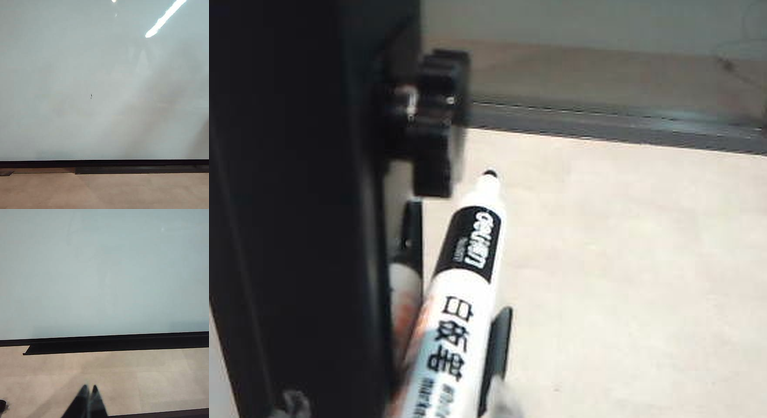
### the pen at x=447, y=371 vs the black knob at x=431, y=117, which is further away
the pen

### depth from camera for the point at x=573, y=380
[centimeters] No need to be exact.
118 centimeters

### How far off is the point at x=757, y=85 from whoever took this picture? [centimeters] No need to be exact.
174 centimeters

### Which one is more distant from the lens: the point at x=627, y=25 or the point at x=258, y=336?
the point at x=627, y=25

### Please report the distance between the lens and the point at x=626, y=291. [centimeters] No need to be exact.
139 centimeters

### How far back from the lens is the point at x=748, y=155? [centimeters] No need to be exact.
189 centimeters

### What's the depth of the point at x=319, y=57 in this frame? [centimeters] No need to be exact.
7 centimeters

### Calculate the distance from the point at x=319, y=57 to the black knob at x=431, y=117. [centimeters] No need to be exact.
2 centimeters

